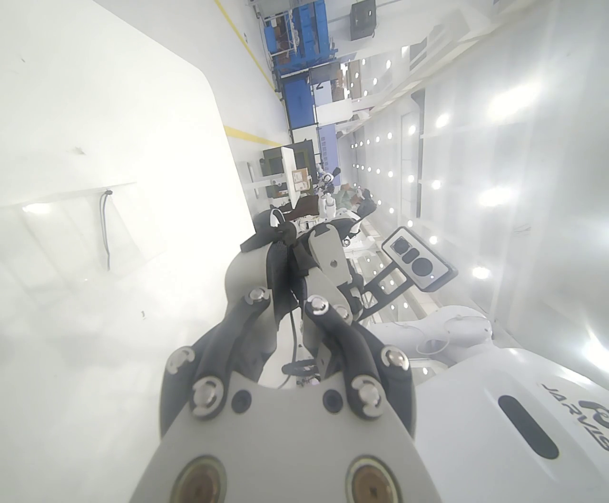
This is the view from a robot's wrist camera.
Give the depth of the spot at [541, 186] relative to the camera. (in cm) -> Looks like 332.6 cm.
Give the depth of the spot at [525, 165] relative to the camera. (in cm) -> Looks like 346.5 cm.
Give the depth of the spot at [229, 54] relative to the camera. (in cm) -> Looks like 264.4 cm.
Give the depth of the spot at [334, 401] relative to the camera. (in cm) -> Looks like 6.1 cm.
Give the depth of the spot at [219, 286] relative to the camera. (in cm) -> Looks like 48.7 cm.
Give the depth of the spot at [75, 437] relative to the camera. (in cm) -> Looks like 20.0 cm.
